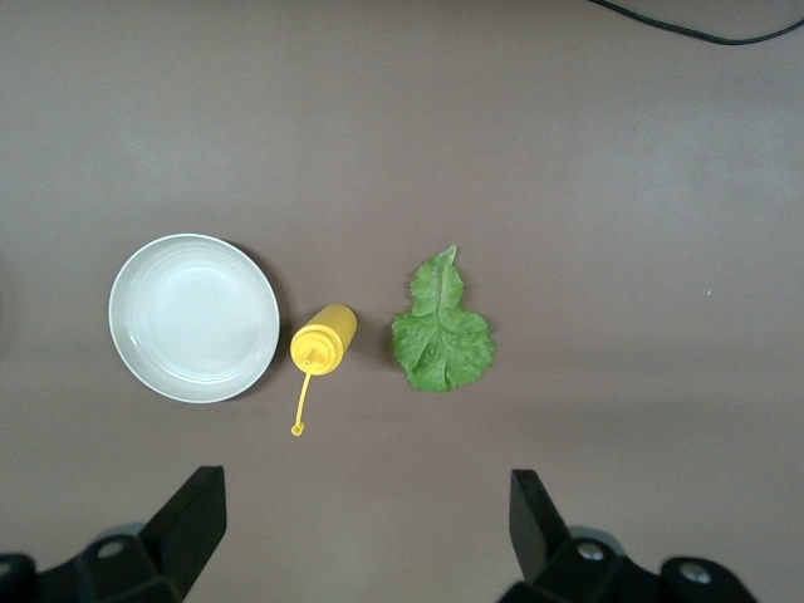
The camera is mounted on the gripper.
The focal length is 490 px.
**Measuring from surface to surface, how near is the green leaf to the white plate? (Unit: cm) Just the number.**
13.4

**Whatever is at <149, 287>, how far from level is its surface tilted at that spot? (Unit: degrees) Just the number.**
17

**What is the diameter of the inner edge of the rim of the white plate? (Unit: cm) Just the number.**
18.7

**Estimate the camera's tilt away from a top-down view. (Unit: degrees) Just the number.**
9

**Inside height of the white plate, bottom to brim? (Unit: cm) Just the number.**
1.9

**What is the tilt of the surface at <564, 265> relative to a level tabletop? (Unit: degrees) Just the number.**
0

